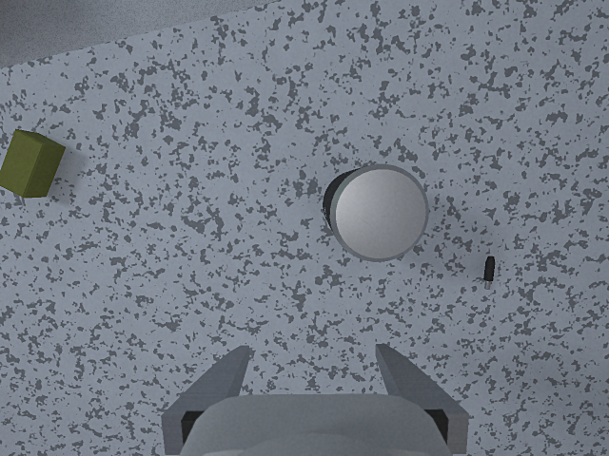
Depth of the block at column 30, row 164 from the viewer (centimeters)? 29 centimeters
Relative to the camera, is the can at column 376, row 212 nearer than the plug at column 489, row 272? Yep
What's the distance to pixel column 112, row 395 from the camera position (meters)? 0.36 meters
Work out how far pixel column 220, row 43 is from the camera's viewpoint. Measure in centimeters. 30 centimeters
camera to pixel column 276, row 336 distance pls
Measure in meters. 0.35 meters
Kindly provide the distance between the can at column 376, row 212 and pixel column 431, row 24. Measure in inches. 9 inches
